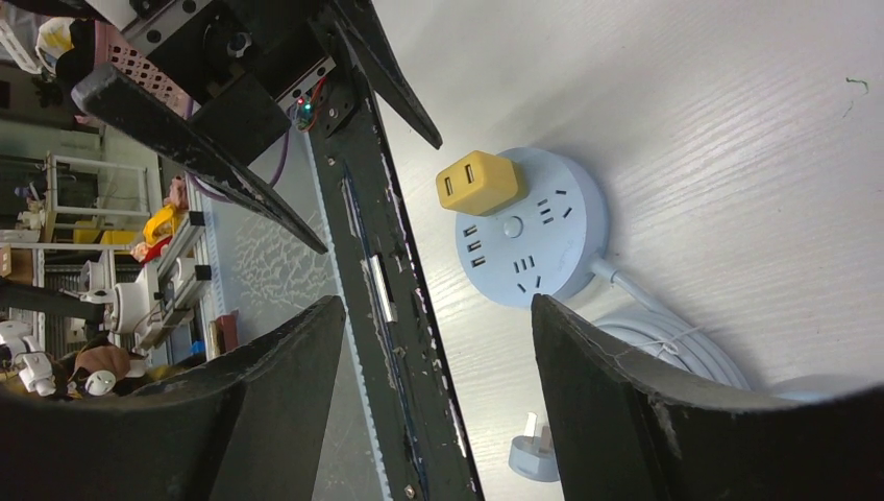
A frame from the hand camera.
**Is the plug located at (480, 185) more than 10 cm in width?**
No.

